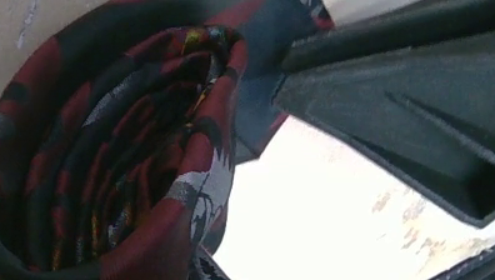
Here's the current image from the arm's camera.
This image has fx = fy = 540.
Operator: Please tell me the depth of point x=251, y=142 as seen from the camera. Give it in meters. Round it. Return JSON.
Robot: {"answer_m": 0.21}
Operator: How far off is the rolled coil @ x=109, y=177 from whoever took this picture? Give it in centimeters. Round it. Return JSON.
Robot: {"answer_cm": 14}
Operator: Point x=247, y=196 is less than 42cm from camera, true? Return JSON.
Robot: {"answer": true}
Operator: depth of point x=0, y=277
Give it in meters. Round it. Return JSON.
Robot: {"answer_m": 0.09}
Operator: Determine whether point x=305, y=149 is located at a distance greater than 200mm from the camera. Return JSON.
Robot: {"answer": true}
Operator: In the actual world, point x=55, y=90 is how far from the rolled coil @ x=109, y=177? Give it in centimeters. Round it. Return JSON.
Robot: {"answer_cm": 3}
